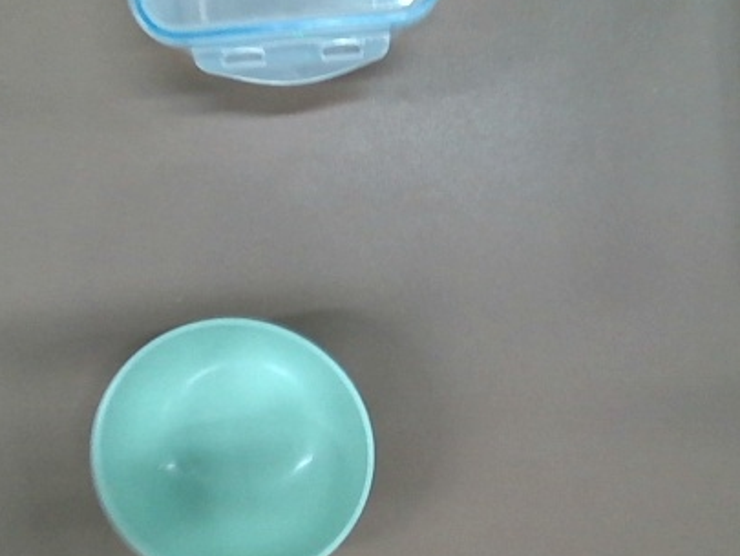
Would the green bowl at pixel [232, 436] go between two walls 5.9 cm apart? No
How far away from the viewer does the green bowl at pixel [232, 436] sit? 37.6 cm
